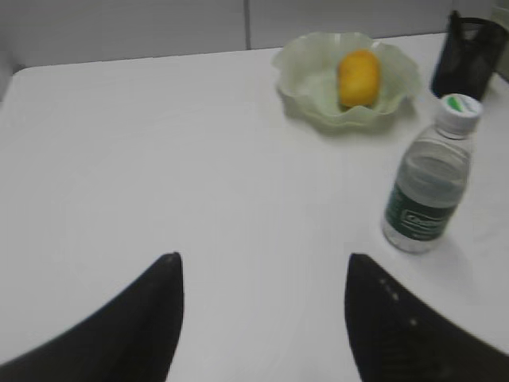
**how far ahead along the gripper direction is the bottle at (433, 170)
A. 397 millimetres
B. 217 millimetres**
B

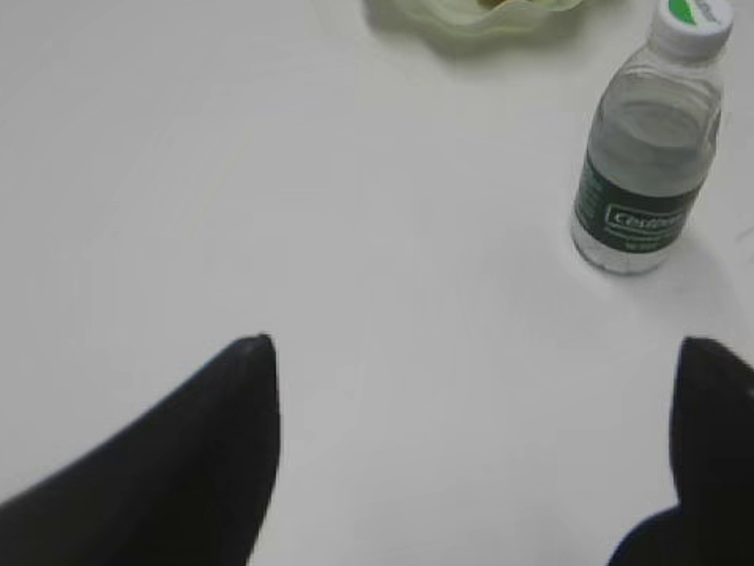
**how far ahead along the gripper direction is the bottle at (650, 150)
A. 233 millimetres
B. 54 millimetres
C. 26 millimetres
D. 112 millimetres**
A

